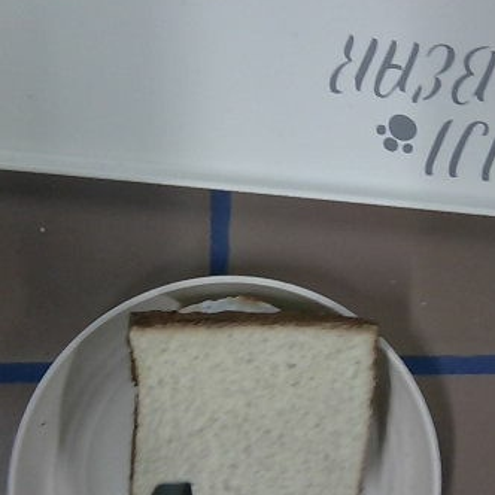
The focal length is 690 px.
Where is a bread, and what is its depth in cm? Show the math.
Location: (254, 401)
Edges: (133, 456), (363, 456)
Size in pixels = 363 − 133 = 230 px
True size ≈ 10.0 cm
Distance = focal length × true size / size in pixels = 690 × 10.0 / 230 = 30.0 cm
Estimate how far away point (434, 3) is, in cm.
35.2
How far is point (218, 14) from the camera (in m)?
0.345
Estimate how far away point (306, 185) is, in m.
0.348
